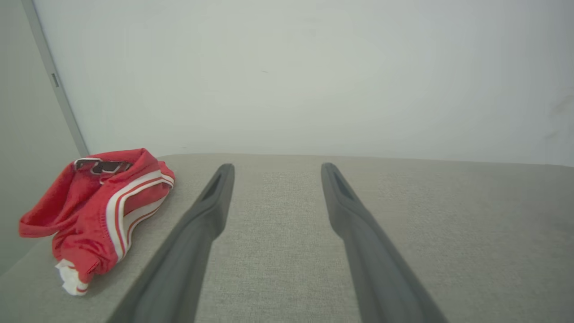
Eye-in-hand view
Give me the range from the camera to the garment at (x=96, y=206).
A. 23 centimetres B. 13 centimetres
A. 23 centimetres
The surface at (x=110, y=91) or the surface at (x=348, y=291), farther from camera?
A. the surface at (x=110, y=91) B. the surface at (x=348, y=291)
A. the surface at (x=110, y=91)
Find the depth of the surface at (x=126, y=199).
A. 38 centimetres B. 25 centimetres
B. 25 centimetres
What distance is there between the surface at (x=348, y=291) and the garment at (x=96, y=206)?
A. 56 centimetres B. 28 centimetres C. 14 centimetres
B. 28 centimetres
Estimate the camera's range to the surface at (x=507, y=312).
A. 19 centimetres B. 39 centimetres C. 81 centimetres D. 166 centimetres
A. 19 centimetres
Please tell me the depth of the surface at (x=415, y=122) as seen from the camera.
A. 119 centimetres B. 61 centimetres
B. 61 centimetres
